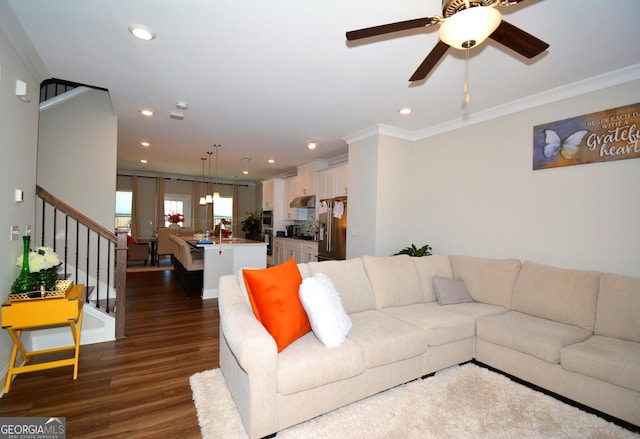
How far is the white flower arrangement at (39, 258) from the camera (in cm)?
239.0
